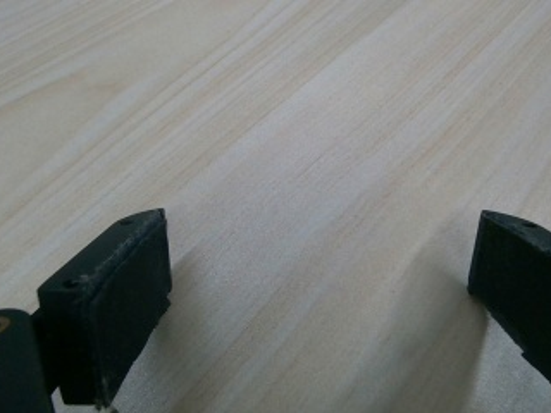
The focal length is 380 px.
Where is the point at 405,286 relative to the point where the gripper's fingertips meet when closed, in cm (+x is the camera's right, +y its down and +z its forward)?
(3.3, 2.1, 1.9)

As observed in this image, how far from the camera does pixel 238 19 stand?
0.650 feet

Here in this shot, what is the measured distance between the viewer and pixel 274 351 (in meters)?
0.12

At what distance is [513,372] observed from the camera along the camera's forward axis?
0.11m

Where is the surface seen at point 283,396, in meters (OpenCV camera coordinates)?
(0.003, 0.061, 0.118)

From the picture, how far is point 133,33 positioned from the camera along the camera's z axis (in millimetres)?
197

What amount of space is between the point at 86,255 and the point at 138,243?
0.01 metres

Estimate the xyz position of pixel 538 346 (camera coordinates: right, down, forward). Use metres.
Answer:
(0.057, 0.031, 0.079)

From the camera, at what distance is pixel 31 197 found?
0.510 ft

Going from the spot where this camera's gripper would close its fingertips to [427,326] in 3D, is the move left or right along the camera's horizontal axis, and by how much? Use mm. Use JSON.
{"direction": "right", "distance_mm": 39}

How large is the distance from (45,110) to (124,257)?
0.14m

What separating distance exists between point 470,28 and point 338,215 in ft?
0.43

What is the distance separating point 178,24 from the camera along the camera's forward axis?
0.651ft

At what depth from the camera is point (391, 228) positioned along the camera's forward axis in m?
0.14

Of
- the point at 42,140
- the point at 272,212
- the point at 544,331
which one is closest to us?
the point at 544,331

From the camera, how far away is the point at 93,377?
69 millimetres

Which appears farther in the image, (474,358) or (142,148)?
(142,148)

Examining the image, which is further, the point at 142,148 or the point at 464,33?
the point at 464,33

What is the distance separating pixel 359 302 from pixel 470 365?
41mm

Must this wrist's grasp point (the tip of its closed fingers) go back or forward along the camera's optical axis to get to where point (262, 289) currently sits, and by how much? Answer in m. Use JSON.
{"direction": "forward", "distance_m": 0.021}

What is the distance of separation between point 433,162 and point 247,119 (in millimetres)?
82

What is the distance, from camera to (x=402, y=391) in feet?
0.39

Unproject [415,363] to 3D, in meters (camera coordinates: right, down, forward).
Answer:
(0.046, 0.052, 0.121)

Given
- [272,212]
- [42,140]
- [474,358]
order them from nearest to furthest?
[474,358] → [272,212] → [42,140]

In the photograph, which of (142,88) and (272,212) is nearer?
(272,212)

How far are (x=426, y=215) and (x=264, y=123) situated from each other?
0.08 metres

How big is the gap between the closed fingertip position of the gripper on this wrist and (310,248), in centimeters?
2.8
